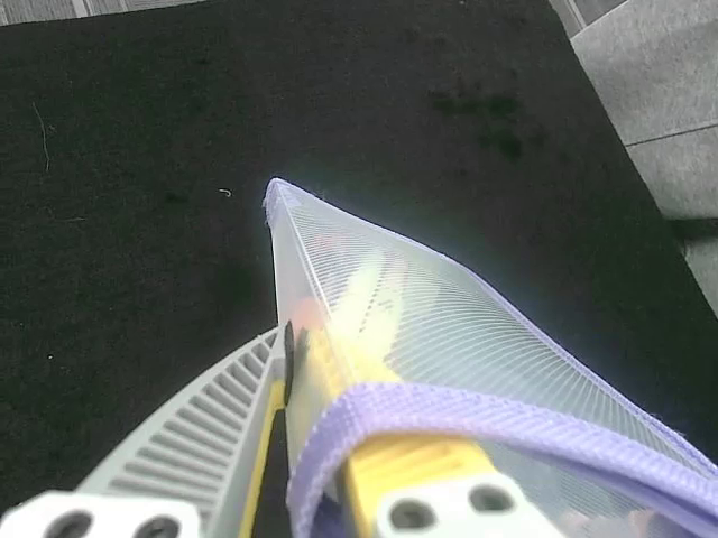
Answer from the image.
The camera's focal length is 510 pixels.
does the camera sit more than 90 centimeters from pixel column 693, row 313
No
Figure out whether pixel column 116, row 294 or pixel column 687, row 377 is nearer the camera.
Comparing pixel column 687, row 377 and pixel column 116, row 294, the smaller distance from the camera belongs to pixel column 116, row 294.
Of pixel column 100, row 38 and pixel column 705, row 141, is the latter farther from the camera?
Yes
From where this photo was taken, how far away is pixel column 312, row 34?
Pixel column 312, row 34 lies at roughly 39.3 centimeters from the camera.
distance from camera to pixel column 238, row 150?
In camera coordinates, pixel column 238, row 150 has a depth of 34.7 centimeters.
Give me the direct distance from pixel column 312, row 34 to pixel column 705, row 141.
The distance of pixel column 312, row 34 from pixel column 705, row 141 is about 35.1 centimeters.
